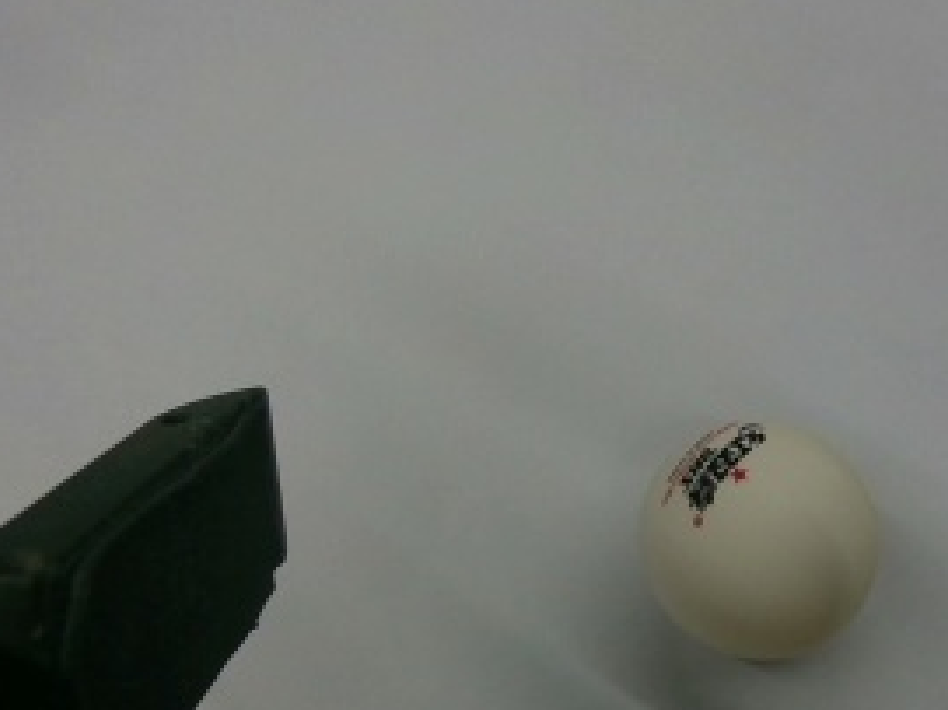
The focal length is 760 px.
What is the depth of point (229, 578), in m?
0.07
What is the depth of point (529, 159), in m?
0.20
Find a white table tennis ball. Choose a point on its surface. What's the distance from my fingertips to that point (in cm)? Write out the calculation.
Where the fingertips would meet: at (643, 414), depth ≈ 11.2 cm
White table tennis ball: at (757, 515), depth ≈ 11.4 cm
Forward = object depth − fingertip depth = 11.4 − 11.2 = 0.2 cm
Right of the fingertips ≈ 1.7 cm
Down from the fingertips ≈ 1.5 cm
Distance = √(forward² + right² + down²) = √(0.2² + 1.7² + 1.5²) = 2.3 cm
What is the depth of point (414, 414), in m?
0.16
